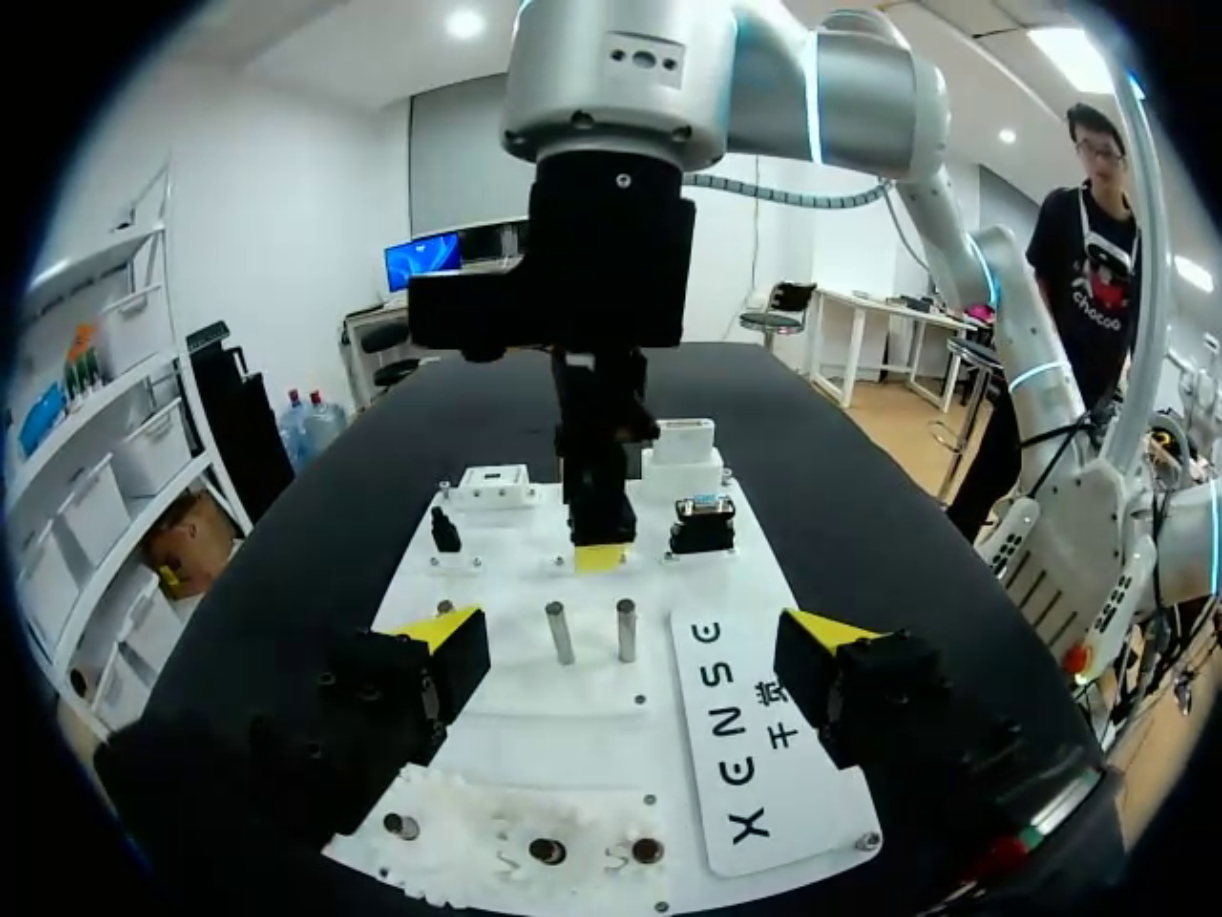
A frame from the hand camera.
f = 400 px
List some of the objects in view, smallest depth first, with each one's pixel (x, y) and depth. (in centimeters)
metal peg: [554, 610], 16.1 cm
metal peg: [627, 616], 16.1 cm
white board: [585, 690], 16.7 cm
black connector: [445, 537], 23.1 cm
plastic water bottle: [293, 434], 140.3 cm
plastic water bottle: [323, 421], 146.5 cm
white desk: [863, 308], 196.7 cm
computer monitor: [436, 253], 238.2 cm

